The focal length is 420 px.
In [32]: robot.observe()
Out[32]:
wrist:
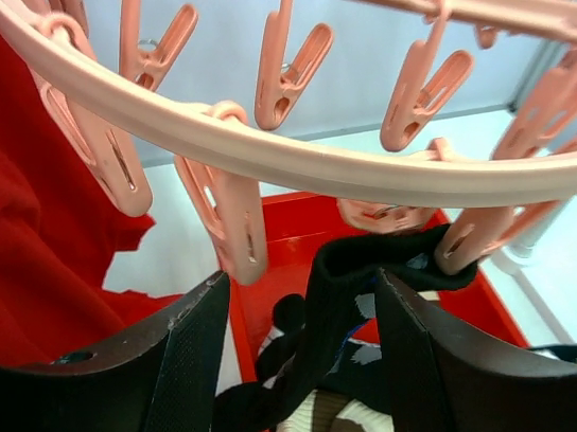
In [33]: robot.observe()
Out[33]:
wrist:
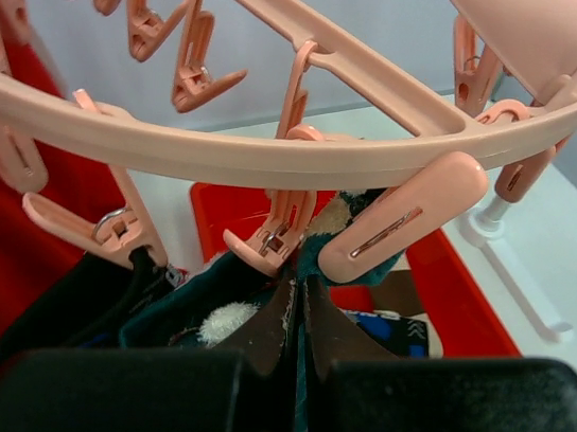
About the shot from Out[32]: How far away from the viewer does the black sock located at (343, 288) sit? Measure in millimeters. 153
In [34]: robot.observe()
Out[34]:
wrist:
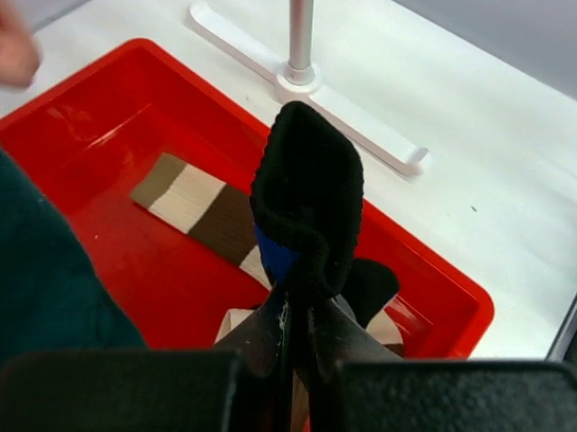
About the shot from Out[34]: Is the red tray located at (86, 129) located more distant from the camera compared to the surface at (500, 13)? no
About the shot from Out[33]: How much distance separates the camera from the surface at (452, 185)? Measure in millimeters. 109
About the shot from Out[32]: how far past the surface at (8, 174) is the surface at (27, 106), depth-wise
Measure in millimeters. 36
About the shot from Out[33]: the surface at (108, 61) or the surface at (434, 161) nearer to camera surface at (434, 161)
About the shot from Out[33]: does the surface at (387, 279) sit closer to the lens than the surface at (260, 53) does yes
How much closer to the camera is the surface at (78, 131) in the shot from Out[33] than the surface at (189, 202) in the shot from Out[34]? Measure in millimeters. 321
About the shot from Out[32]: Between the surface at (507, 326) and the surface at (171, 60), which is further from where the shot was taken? surface at (507, 326)
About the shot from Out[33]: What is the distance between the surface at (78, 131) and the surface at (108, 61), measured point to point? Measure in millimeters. 562
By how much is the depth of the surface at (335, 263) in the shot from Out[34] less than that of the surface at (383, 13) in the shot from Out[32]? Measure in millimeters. 502
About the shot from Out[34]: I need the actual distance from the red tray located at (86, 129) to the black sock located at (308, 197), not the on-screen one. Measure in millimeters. 388
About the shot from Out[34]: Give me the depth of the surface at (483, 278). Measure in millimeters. 413
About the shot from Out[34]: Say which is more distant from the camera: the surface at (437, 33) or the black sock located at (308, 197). surface at (437, 33)
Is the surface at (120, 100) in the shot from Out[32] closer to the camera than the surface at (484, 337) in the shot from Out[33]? yes
